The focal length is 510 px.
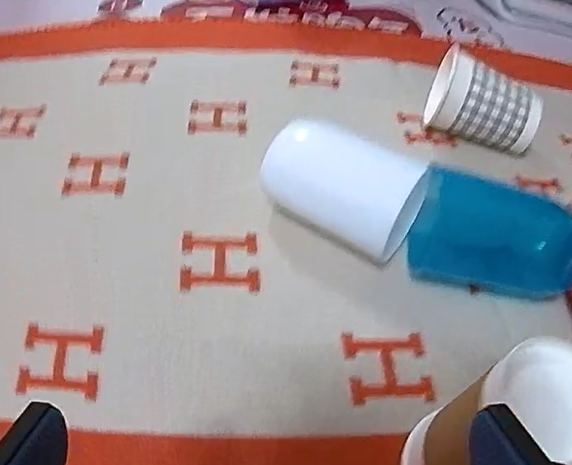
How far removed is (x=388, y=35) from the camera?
54.0 centimetres

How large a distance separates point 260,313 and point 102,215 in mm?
125

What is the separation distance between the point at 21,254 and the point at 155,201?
0.09 meters

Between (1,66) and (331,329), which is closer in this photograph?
(331,329)

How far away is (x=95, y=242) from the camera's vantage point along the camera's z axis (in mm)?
299

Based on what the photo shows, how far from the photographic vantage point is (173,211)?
1.060ft

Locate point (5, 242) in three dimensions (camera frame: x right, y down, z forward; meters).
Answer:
(-0.180, 0.004, 0.292)

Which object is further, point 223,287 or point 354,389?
point 223,287

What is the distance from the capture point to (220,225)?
0.32 m

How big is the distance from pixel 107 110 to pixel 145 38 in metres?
0.14

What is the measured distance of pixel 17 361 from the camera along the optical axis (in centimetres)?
23.8

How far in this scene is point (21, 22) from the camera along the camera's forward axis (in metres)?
0.52

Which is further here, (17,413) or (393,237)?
(393,237)

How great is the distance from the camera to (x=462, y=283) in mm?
304

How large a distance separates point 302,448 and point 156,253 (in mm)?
144

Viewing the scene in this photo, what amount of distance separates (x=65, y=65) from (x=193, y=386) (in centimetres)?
36.1

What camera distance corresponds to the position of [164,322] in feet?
0.87

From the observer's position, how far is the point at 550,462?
0.08 metres

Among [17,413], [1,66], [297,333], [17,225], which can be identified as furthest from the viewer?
[1,66]

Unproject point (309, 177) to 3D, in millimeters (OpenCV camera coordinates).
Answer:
(14, -32, 293)

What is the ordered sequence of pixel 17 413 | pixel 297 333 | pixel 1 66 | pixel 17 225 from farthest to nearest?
1. pixel 1 66
2. pixel 17 225
3. pixel 297 333
4. pixel 17 413

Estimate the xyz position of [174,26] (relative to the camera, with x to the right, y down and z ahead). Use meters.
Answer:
(-0.119, -0.228, 0.517)

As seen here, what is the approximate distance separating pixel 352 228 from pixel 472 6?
561 millimetres
